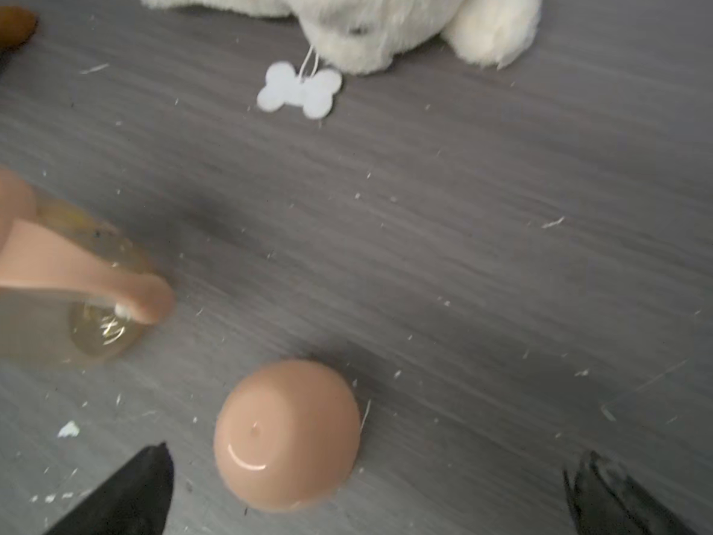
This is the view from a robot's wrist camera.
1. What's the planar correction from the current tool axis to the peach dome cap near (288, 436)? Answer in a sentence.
To center the peach dome cap near (288, 436) on the tool axis, the gripper moves 1.4 in to the left and 1.7 in down.
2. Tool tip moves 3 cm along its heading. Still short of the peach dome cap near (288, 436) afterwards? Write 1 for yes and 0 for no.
1
